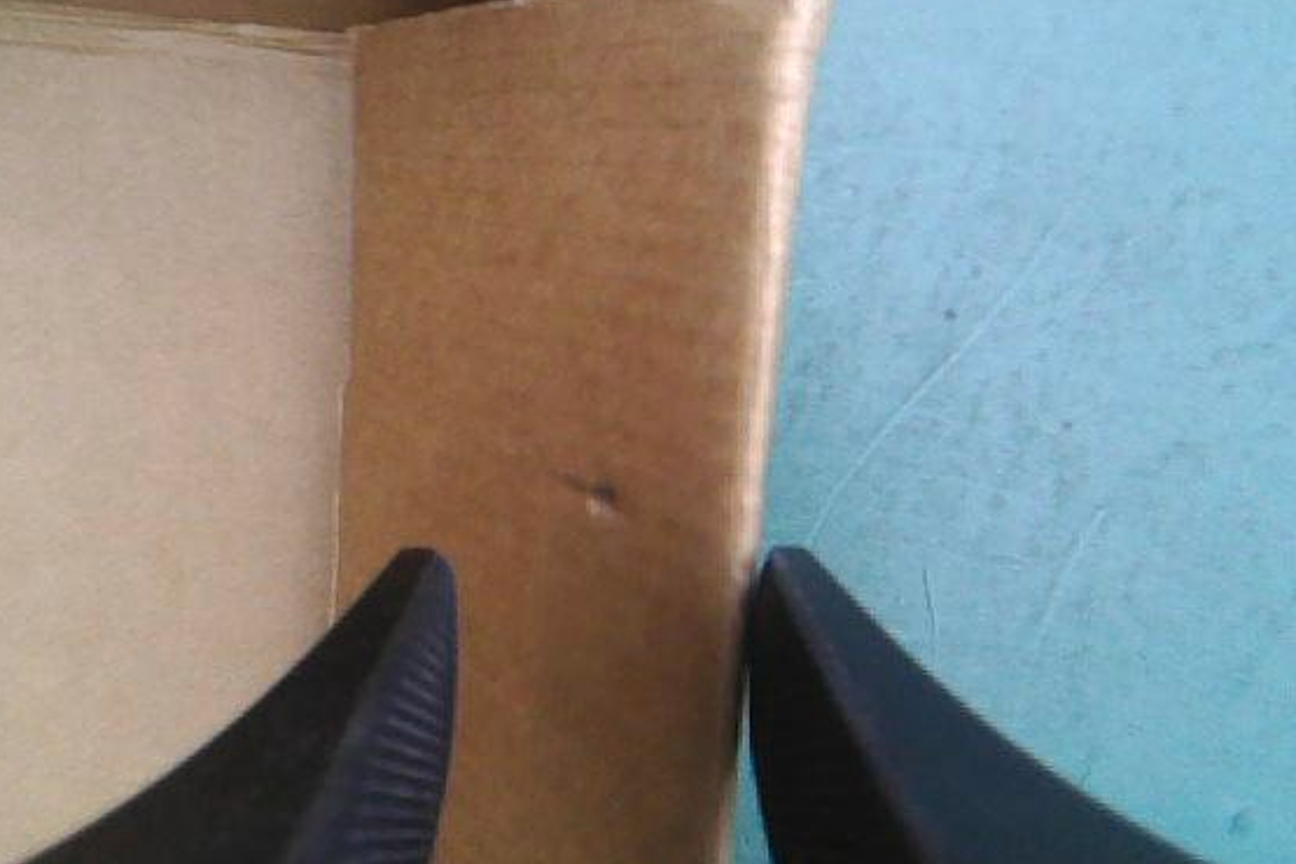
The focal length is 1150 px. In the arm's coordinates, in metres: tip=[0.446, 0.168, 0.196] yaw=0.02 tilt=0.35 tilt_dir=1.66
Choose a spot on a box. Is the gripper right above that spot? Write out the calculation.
Box: at (318, 178)
Going straight down, the gripper lands at: (599, 487)
Error right in the picture ≈ -0.055 m
Error up in the picture ≈ 0.059 m
Picture right, in the arm's axes = (cos(yaw), sin(yaw)) = (cos(0.02), sin(0.02)) = (1.000, 0.020)
Picture up, in the arm's axes = (-sin(yaw), cos(yaw)) = (-0.020, 1.000)
Move = error right · picture right + error up · picture up = -0.055 · (1.000, 0.020) + 0.059 · (-0.020, 1.000) = (-0.056, 0.058) m
Goal = tip + move = (0.446, 0.168) + (-0.056, 0.058) = (0.390, 0.226) m
Distance to move = √((-0.056)² + 0.058²) = 0.081 m
Lined up (within 0.02 m)? 0.081 ≥ 0.02, so no
